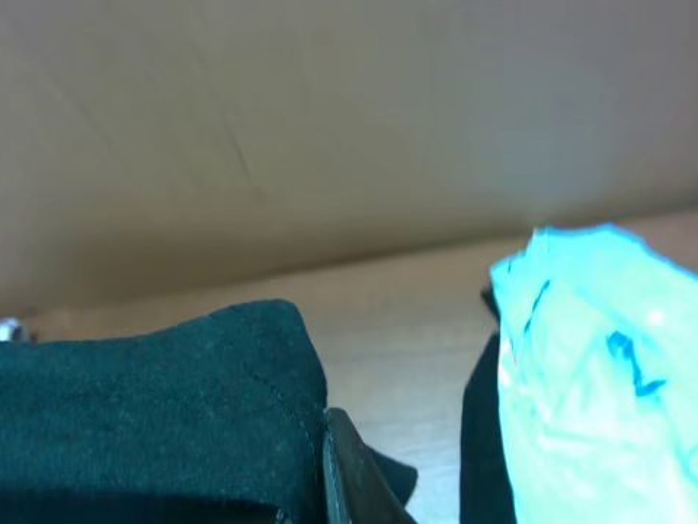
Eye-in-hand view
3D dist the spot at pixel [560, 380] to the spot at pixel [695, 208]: 355 millimetres.
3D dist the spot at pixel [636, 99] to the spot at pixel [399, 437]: 478 millimetres.
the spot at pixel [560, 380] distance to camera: 573 millimetres.
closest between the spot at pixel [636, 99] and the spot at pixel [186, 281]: The spot at pixel [636, 99].
